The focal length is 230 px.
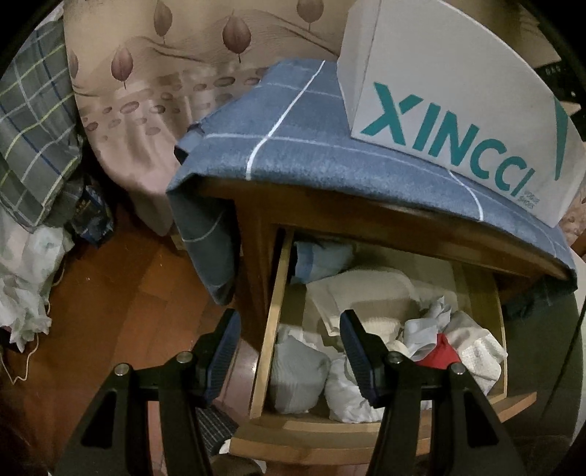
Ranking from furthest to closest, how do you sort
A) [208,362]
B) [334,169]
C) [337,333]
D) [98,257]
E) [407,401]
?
1. [98,257]
2. [337,333]
3. [334,169]
4. [208,362]
5. [407,401]

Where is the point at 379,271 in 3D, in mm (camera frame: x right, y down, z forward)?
(103, 24, 249)

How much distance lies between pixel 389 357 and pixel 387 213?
0.076m

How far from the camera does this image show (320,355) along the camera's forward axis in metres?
0.228

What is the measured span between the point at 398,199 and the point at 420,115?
2.56 inches

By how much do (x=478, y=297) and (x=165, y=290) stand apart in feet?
2.384

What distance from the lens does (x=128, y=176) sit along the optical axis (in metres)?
0.420

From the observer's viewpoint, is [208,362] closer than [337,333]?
Yes

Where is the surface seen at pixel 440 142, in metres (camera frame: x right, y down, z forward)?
(0.097, -0.071, 0.111)

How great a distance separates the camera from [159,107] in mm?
351

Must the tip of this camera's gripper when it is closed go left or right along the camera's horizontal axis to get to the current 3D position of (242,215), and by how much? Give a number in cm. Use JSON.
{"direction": "left", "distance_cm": 4.0}

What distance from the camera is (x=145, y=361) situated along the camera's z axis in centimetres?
43.8

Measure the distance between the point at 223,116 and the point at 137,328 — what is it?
1.937 ft

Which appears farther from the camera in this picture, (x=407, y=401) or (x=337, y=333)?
(x=337, y=333)

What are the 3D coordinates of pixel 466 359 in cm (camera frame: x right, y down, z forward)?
(22.4, 13.8, 20.0)

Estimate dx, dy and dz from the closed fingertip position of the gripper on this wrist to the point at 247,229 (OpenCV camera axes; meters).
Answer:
(-0.038, -0.054, 0.068)

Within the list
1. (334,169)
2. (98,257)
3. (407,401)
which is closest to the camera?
(407,401)

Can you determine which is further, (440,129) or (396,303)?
(396,303)

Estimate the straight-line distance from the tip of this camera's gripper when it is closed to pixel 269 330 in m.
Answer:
0.090

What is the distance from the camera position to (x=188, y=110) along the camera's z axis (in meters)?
0.364

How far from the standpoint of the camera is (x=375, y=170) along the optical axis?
0.316ft

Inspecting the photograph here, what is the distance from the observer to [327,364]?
0.223 meters

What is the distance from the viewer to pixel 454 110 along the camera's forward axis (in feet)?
0.297

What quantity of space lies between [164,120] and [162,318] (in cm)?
48.7

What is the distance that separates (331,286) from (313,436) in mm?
168

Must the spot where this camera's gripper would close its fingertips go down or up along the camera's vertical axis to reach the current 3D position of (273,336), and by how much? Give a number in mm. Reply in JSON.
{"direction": "down", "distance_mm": 46}

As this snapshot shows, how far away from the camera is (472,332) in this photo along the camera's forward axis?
0.209 meters
